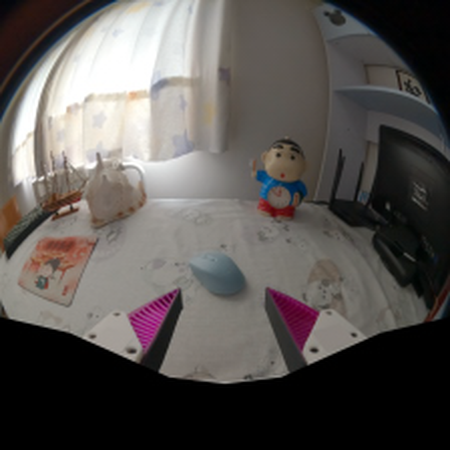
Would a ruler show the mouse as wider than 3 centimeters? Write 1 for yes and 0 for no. 1
